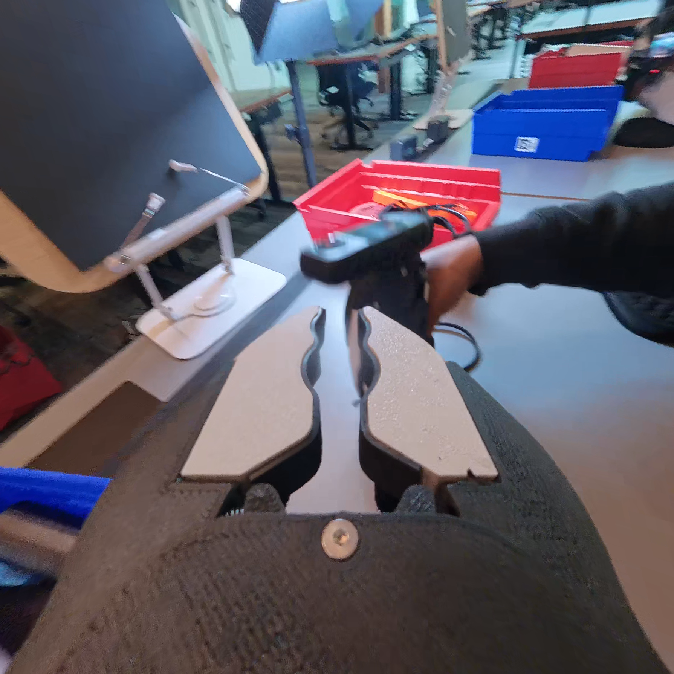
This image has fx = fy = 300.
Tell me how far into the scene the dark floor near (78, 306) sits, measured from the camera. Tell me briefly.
Depth: 192.9 centimetres.
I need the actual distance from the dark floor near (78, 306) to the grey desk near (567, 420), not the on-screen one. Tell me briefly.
About 247.5 centimetres.
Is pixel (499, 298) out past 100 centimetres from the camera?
No.
